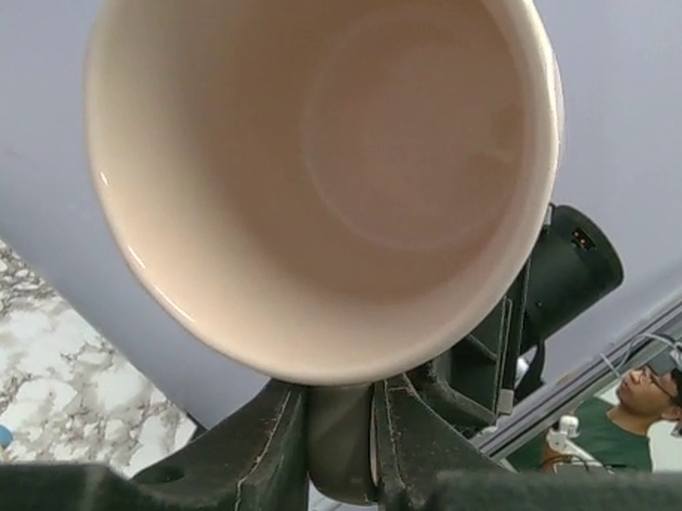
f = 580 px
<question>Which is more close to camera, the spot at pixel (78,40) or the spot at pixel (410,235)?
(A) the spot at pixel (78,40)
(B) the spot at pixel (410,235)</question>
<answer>B</answer>
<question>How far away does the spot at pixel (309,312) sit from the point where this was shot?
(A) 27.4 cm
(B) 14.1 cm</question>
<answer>B</answer>
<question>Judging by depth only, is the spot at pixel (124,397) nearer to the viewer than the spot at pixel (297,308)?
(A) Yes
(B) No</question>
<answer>B</answer>
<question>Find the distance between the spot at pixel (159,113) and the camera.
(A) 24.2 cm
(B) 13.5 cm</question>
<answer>B</answer>
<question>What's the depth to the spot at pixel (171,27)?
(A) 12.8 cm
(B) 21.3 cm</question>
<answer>A</answer>
